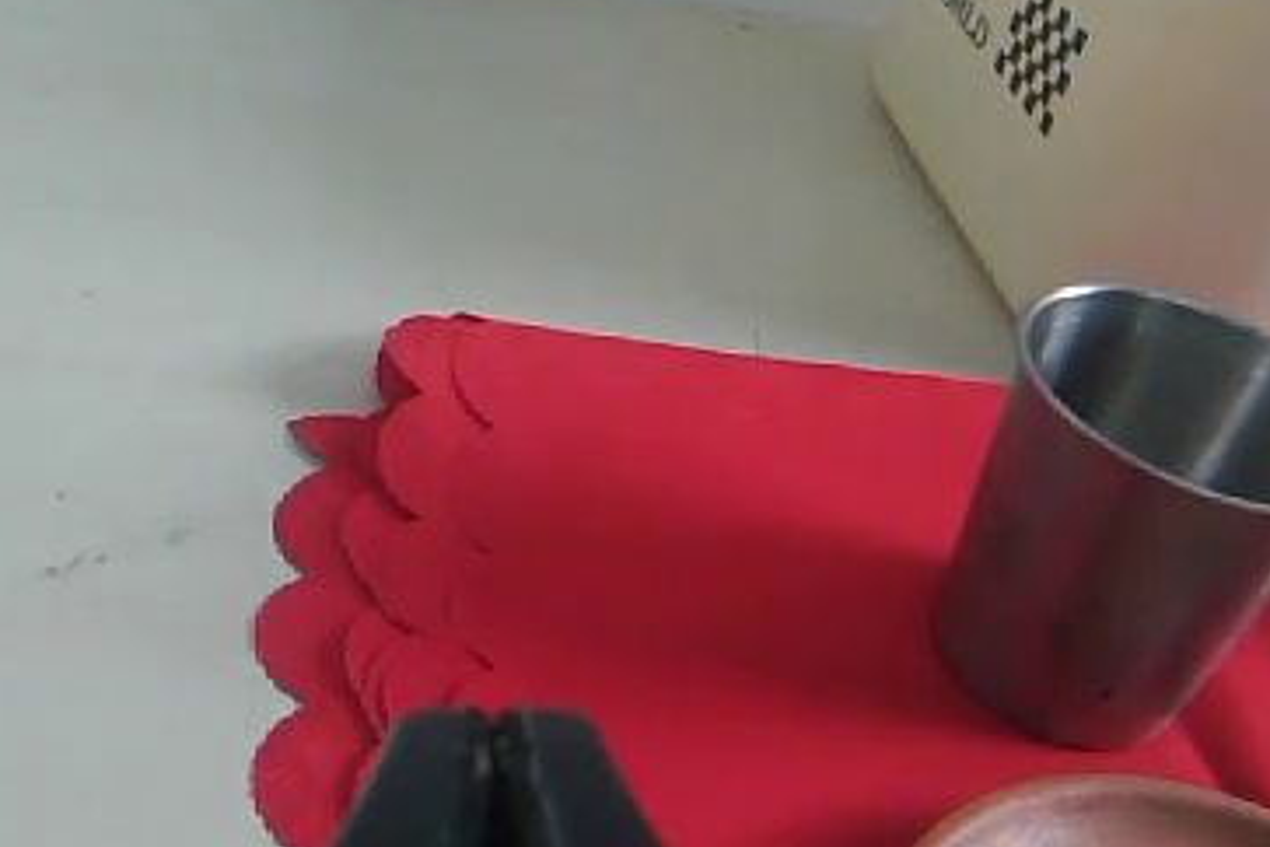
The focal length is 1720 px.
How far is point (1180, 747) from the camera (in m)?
0.380
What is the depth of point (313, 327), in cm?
44.3
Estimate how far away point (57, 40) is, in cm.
54.1
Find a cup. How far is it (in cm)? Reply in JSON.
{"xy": [1152, 509], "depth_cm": 33.0}
